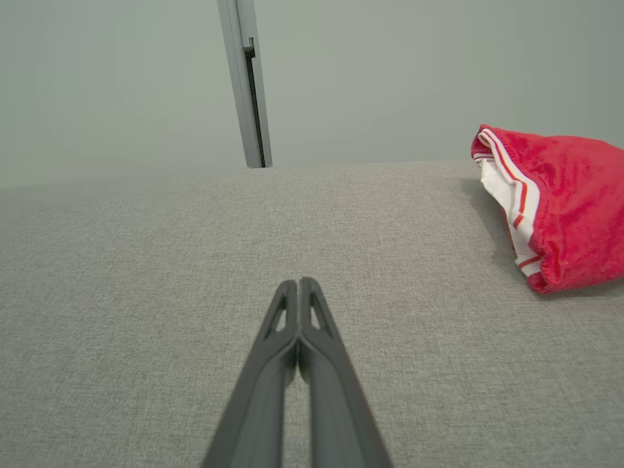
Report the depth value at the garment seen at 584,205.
Approximately 0.242 metres
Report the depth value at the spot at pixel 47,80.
Approximately 0.712 metres
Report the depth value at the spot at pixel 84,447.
Approximately 0.145 metres
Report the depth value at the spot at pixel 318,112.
Approximately 0.756 metres
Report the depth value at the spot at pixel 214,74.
Approximately 0.715 metres
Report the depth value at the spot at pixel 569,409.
Approximately 0.162 metres
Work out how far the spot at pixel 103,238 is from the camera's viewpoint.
Approximately 0.293 metres
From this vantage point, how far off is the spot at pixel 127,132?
Approximately 0.777 metres
